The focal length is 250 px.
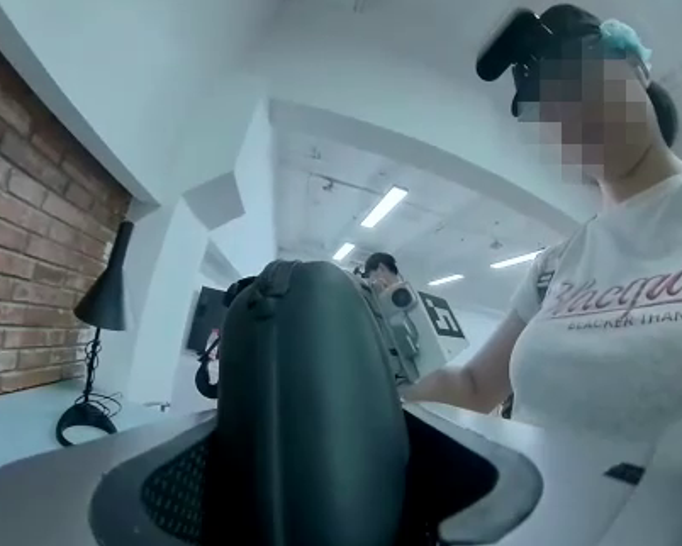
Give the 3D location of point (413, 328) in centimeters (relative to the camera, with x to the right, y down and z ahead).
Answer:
(6.3, 4.8, 21.7)

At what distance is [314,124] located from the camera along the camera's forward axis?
4.093 ft

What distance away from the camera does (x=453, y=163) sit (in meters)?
1.312

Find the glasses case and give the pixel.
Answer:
(309,423)

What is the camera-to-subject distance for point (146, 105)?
55.0 cm

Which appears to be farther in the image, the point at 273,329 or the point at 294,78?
the point at 294,78

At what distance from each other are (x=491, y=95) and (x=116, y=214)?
2109 millimetres

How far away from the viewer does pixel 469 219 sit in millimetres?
2866

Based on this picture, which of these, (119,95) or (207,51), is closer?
(119,95)

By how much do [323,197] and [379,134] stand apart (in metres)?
2.015

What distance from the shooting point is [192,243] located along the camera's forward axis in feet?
3.456

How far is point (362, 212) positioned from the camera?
10.964 ft

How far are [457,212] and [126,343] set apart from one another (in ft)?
10.183

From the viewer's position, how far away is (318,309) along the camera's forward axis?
0.290ft

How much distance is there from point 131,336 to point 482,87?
2.271 m

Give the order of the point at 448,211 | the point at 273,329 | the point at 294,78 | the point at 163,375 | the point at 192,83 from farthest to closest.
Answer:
the point at 448,211 → the point at 294,78 → the point at 163,375 → the point at 192,83 → the point at 273,329

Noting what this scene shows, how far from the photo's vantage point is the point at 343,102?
1.136 metres

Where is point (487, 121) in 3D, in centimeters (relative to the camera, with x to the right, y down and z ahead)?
(90.0, -92.2, 133.1)
